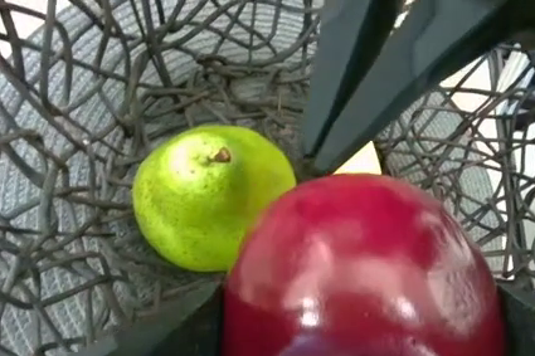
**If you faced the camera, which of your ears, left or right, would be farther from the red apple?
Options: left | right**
right

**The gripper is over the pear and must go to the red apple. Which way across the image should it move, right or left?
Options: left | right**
right

